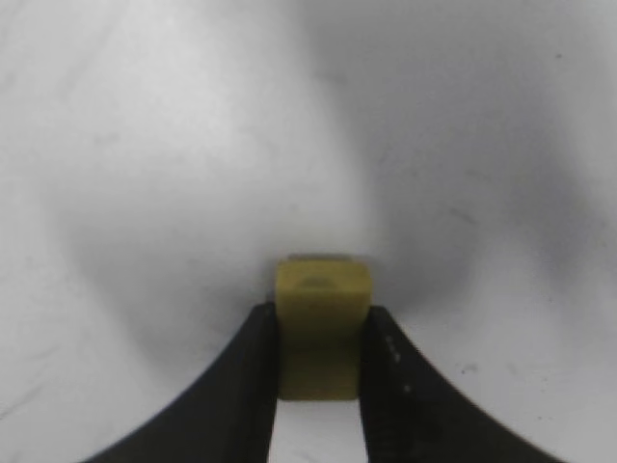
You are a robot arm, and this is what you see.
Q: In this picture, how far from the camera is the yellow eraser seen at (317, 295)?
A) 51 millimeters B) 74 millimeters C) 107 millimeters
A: C) 107 millimeters
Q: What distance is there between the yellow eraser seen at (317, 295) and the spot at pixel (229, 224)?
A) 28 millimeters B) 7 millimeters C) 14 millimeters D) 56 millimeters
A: A) 28 millimeters
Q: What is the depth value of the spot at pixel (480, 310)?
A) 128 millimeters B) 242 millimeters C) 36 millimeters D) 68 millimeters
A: A) 128 millimeters
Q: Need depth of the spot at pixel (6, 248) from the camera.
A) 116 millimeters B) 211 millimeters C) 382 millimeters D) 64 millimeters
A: A) 116 millimeters
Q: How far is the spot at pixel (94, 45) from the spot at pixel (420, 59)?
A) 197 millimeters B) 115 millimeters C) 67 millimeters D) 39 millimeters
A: C) 67 millimeters
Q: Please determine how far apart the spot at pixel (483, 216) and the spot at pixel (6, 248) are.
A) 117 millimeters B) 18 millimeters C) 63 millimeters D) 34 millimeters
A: A) 117 millimeters
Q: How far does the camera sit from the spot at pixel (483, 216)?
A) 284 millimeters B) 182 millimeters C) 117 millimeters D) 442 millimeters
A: C) 117 millimeters
